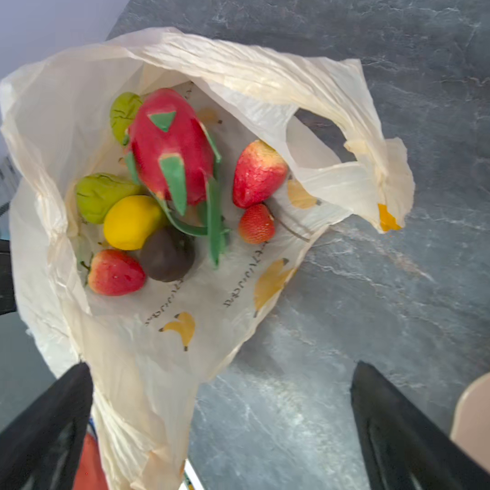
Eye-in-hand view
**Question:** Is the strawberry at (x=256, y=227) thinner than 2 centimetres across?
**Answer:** no

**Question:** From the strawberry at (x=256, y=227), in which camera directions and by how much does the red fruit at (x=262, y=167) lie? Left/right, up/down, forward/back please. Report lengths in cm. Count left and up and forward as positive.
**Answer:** (-0.5, 5.8, -0.5)

